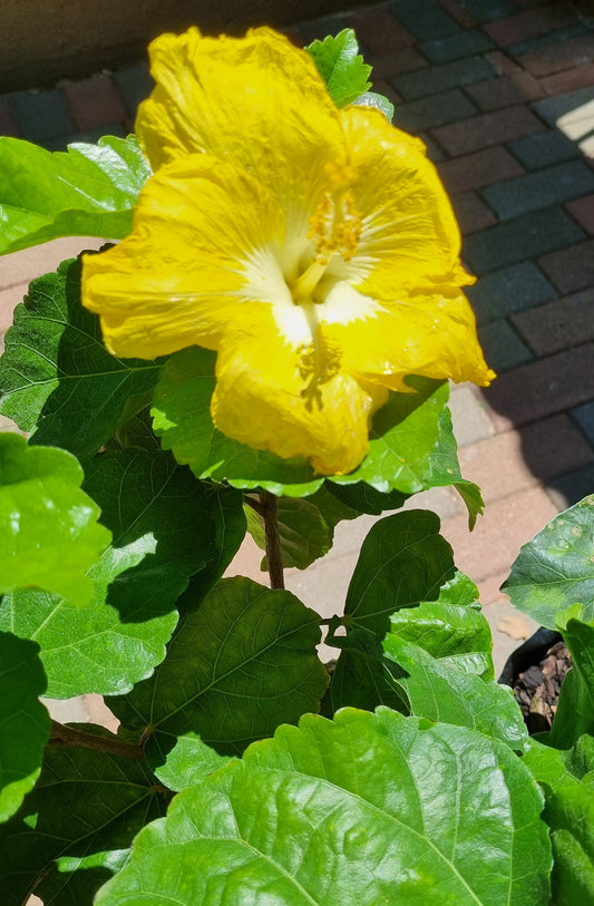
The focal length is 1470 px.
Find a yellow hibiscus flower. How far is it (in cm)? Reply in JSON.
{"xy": [283, 249], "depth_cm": 55.5}
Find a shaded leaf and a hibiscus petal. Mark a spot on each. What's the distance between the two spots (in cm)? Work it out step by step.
Shaded leaf: at (244, 467), depth ≈ 53.1 cm
Hibiscus petal: at (245, 113), depth ≈ 51.9 cm
Offset across the image ≈ 12.6 cm
Depth offset = 53.1 − 51.9 = 1.2 cm
Distance = √(offset across the image² + depth offset²) = √(12.6² + 1.2²) = 12.7 cm
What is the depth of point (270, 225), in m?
0.540
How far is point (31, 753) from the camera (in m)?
0.509
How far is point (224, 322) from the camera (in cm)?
52.2
